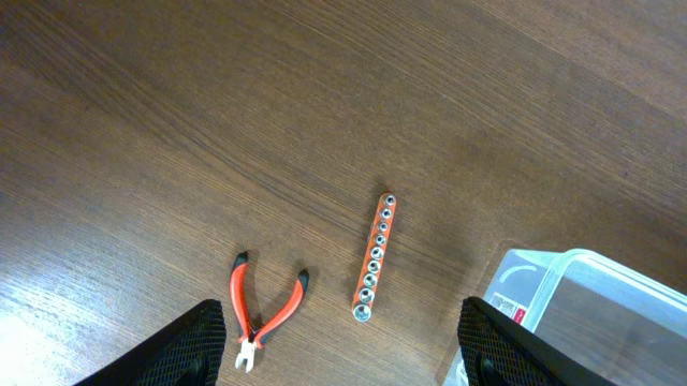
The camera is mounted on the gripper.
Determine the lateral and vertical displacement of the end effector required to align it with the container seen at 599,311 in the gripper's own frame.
Go 261 mm right and 191 mm down.
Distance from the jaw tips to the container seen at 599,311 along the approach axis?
Roughly 194 mm ahead of the tips.
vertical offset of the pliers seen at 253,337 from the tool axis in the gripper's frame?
The gripper should go 192 mm down.
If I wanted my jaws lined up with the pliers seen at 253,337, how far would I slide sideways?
From here, 85 mm left.
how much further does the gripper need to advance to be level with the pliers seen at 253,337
Looks like 162 mm.
